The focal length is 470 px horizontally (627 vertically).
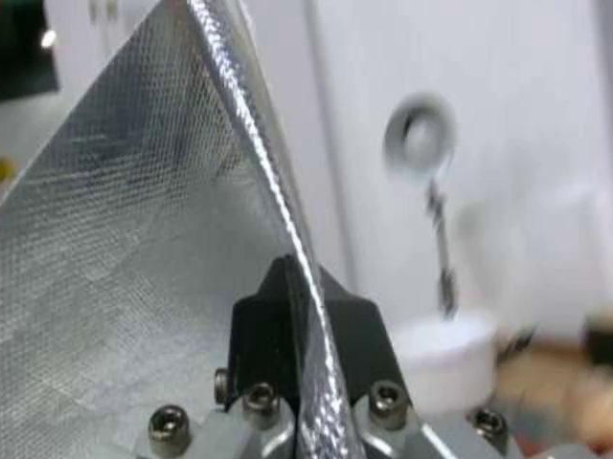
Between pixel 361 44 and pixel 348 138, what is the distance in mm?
227

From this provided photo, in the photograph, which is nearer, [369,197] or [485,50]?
[485,50]

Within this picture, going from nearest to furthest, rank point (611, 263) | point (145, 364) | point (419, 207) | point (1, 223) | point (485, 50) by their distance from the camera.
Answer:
point (1, 223) < point (145, 364) < point (611, 263) < point (485, 50) < point (419, 207)

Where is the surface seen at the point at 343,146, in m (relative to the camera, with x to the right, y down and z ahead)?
(0.115, -0.200, 1.556)

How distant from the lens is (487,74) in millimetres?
1033

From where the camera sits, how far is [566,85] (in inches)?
34.98

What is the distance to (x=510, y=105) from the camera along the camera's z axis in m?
0.99

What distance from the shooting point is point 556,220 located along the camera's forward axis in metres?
0.91

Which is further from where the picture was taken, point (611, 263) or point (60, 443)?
point (611, 263)

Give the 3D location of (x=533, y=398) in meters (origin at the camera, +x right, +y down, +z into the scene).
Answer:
(0.365, 0.207, 0.780)

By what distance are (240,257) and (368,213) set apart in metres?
1.35

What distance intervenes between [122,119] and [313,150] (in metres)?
1.46

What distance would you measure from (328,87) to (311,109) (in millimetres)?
77

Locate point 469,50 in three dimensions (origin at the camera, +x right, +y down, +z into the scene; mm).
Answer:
(347, -288, 1060)

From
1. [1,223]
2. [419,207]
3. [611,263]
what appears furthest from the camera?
[419,207]

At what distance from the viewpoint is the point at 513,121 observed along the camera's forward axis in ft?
3.26

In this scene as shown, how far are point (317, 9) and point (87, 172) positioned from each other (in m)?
1.50

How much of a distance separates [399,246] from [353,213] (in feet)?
0.76

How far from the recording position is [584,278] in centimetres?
87.4

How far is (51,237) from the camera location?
154 millimetres

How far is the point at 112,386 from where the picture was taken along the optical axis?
16.9 cm

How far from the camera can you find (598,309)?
33.99 inches
